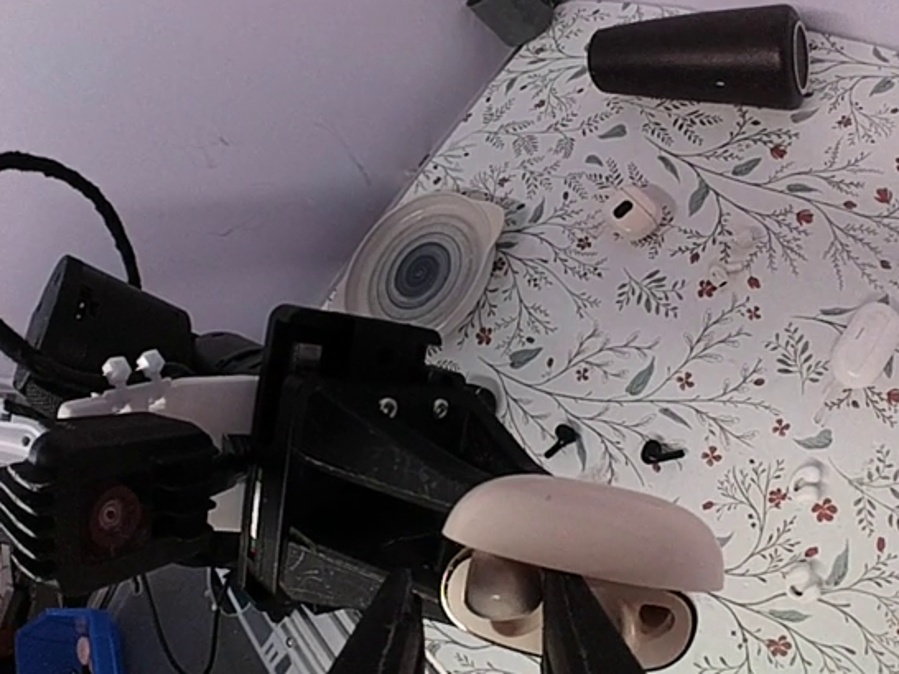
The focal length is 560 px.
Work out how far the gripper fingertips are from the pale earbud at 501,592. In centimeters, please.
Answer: 0.5
